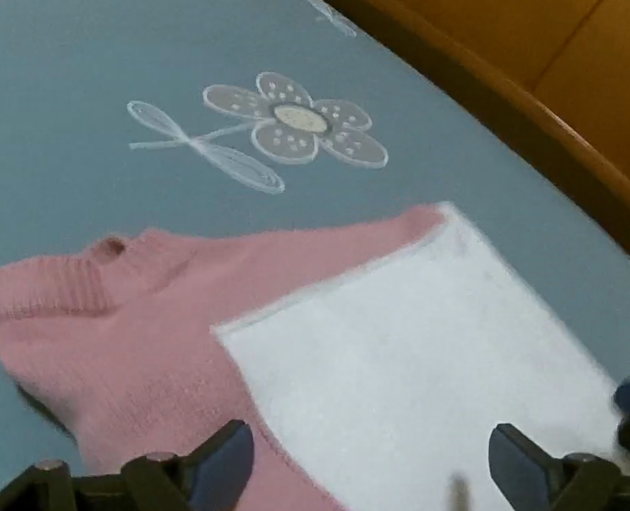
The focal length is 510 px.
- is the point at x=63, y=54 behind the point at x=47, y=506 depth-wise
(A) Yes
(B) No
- (A) Yes
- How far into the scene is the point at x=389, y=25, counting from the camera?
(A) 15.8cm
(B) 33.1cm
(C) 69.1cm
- (C) 69.1cm
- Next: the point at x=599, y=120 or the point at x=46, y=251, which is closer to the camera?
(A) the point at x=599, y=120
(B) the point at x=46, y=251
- (B) the point at x=46, y=251
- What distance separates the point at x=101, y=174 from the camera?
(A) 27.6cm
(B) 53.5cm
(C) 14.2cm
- (A) 27.6cm
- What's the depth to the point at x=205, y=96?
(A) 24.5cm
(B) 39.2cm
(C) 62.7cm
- (B) 39.2cm
